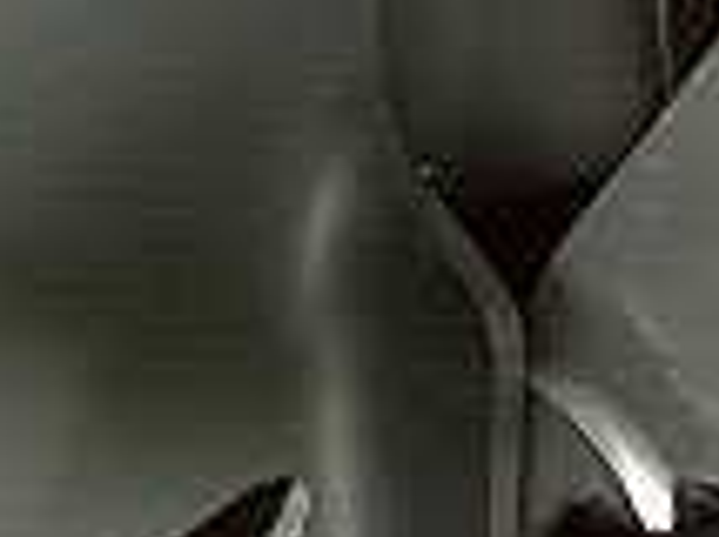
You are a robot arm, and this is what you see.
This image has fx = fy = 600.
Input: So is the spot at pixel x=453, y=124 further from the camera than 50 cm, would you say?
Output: no
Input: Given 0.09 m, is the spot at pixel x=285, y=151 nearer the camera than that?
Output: no
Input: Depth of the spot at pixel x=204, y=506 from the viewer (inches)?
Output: I'd say 6.3 in.
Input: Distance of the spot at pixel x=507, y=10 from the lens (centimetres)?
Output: 23.5 cm from the camera.
